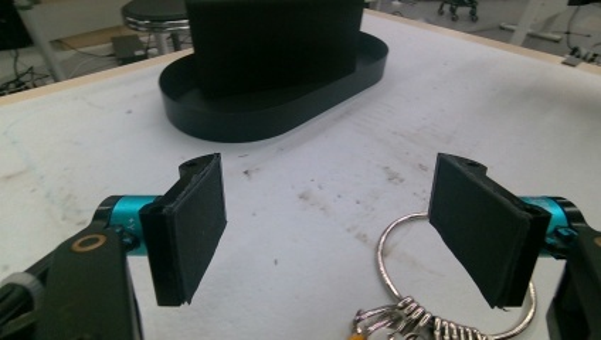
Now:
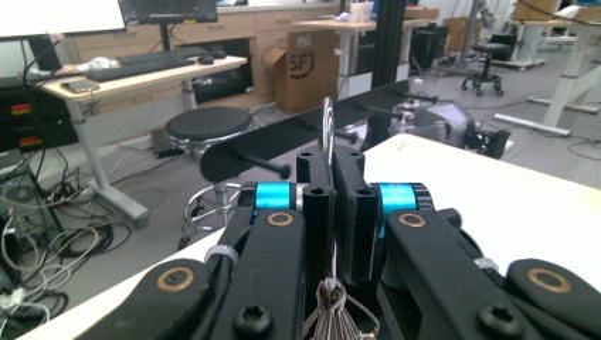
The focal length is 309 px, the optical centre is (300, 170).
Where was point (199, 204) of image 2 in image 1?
hidden
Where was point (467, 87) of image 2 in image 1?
[443, 11]
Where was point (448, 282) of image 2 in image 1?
on the gripper
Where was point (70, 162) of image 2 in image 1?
[21, 64]
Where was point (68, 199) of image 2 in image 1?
hidden
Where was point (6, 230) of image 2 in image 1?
out of view
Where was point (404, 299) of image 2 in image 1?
on the gripper
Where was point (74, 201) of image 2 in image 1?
hidden
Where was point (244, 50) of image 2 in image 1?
out of view
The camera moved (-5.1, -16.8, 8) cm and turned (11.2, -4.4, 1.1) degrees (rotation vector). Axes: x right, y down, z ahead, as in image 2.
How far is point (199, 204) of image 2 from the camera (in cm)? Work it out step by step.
In image 1: hidden, so can't triangulate
Depth ≈ 146.6 cm
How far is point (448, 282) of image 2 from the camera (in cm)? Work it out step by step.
In image 1: it moves with the camera, so can't triangulate
Depth ≈ 5.4 cm
